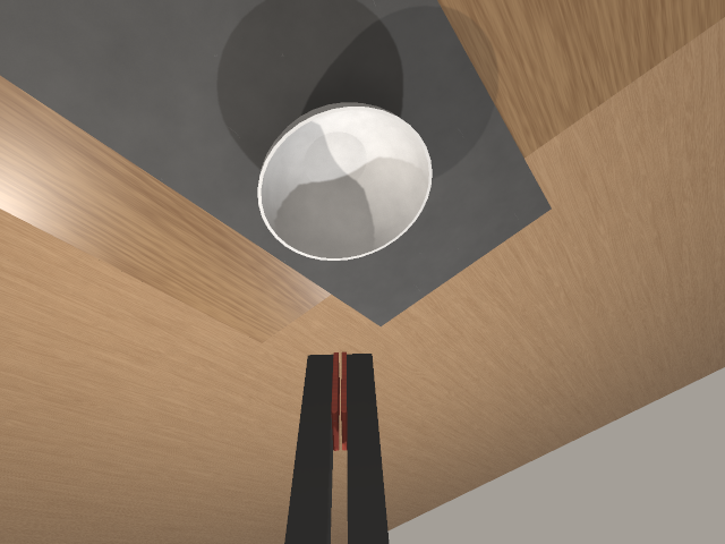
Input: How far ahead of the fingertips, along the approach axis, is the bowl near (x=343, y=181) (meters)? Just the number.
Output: 0.343
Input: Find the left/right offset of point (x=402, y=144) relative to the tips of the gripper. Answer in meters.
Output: 0.058 to the right
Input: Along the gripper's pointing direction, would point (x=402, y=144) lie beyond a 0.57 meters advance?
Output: No
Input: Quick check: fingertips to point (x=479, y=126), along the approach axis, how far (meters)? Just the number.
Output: 0.363
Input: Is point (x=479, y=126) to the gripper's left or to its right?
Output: right
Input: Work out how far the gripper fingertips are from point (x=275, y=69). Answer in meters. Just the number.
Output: 0.317
